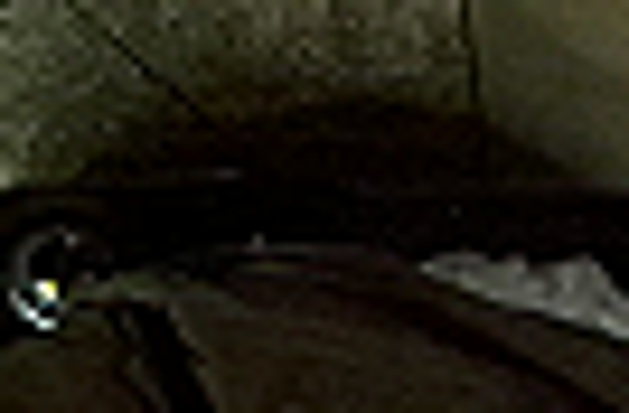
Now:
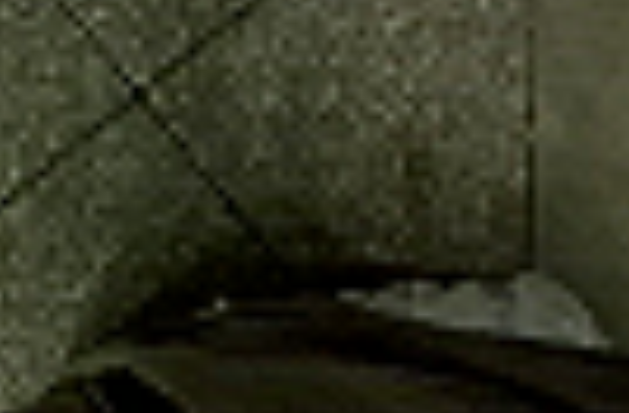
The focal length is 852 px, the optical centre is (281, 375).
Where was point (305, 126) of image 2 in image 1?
out of view
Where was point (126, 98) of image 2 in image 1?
out of view
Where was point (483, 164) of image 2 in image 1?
out of view
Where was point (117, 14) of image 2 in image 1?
out of view
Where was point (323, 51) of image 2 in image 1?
out of view
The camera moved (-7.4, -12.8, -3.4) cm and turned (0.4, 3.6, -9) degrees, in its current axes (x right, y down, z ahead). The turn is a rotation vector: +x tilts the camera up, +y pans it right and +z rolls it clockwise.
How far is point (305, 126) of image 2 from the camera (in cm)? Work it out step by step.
Same point in image 1: out of view, so can't triangulate
Depth ~ 79.9 cm
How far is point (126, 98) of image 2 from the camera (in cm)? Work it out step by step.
Same point in image 1: out of view, so can't triangulate
Depth ~ 74.9 cm
